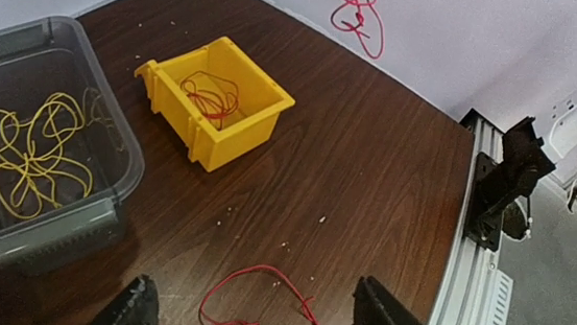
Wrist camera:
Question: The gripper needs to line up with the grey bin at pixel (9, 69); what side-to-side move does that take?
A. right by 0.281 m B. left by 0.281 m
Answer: B. left by 0.281 m

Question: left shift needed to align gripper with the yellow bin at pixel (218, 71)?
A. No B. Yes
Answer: B. Yes

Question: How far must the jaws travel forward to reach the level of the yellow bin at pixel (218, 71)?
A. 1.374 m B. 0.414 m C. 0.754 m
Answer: B. 0.414 m

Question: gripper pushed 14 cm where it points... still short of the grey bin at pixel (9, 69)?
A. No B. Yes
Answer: B. Yes

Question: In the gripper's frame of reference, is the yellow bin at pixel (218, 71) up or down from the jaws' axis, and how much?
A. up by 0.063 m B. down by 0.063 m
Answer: B. down by 0.063 m

